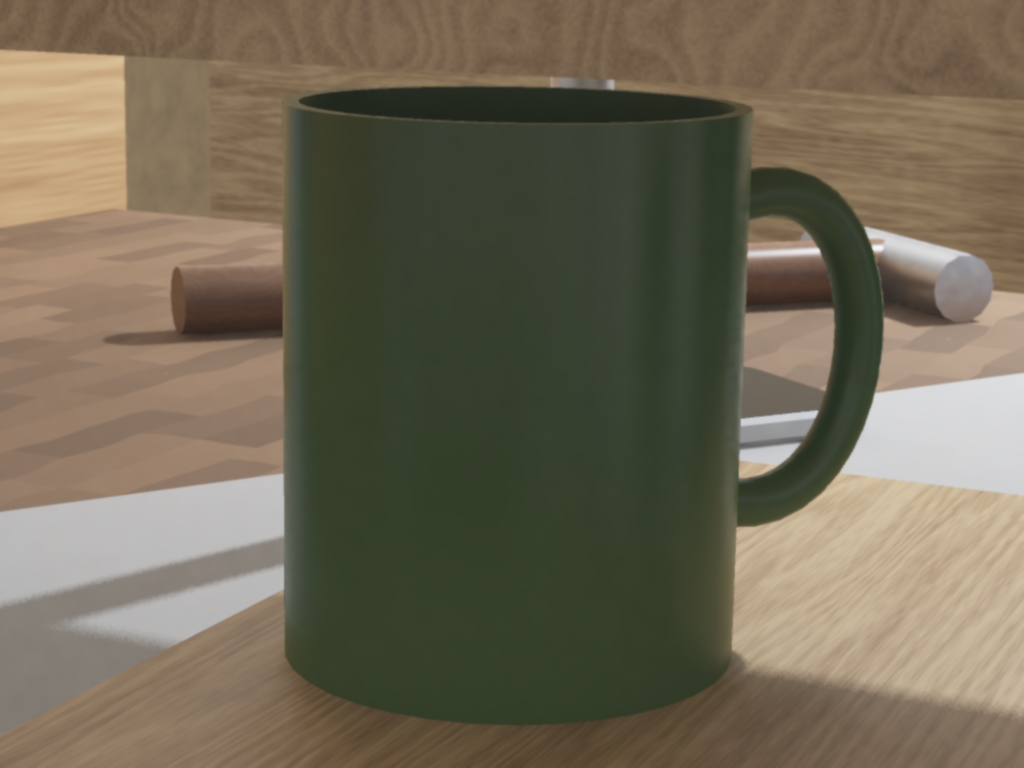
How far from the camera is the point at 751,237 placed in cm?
462.0

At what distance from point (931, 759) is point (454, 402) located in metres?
0.101

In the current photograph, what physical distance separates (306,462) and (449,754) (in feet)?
0.199

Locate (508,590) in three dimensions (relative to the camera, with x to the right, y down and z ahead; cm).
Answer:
(-0.1, 3.6, 37.6)

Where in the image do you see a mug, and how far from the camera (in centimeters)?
(534, 393), 36.9 centimeters

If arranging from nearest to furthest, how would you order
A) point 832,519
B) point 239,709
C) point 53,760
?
point 53,760 → point 239,709 → point 832,519

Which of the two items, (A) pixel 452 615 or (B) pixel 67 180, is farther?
(B) pixel 67 180

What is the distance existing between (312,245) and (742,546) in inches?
6.06

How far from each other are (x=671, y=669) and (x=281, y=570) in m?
0.141

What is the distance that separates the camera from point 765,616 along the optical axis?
444mm

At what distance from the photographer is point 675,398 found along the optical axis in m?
0.380

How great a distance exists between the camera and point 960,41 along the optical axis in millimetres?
226

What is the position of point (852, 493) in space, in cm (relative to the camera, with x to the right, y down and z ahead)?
(8.5, 2.7, 54.2)

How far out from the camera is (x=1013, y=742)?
377 millimetres

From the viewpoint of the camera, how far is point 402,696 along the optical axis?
0.385 metres

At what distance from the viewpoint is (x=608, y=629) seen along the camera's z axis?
0.381m

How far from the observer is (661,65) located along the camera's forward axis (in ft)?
0.790

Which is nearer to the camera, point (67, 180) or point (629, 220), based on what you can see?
point (629, 220)
